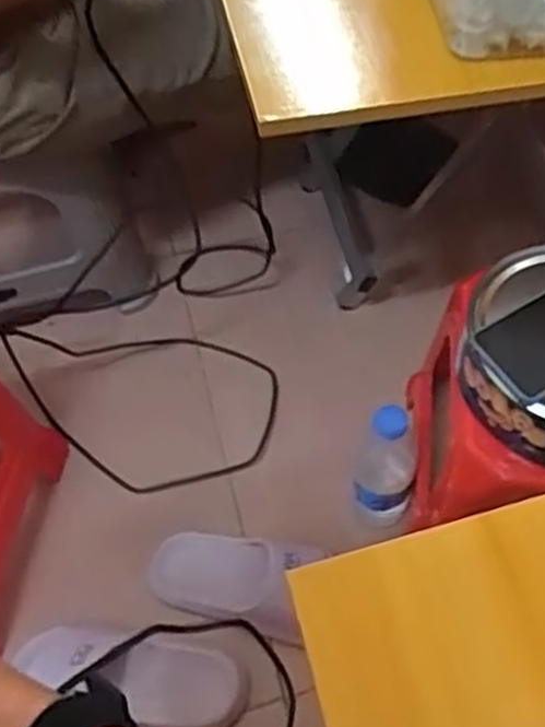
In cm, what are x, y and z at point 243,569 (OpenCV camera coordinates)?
(-2.6, 21.3, 90.7)

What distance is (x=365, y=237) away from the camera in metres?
1.109

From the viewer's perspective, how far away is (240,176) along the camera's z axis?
1281 millimetres

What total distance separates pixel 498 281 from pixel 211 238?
1.843 feet

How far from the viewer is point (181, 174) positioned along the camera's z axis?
4.180ft

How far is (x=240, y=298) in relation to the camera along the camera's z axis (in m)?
1.146

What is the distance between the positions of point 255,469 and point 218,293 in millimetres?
276

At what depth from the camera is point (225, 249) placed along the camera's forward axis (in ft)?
3.829

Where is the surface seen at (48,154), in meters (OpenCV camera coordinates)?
(-0.213, -0.206, 0.837)

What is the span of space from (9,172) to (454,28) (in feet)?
1.594

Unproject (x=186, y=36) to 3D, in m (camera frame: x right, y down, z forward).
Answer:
(-0.097, -0.379, 0.960)

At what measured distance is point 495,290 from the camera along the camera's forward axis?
2.370 ft

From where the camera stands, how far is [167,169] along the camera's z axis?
4.155 ft

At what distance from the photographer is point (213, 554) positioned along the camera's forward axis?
91.8 cm

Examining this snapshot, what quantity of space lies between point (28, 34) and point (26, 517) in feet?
1.678

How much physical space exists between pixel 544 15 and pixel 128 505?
69.1 centimetres

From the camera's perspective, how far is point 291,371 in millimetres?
1160
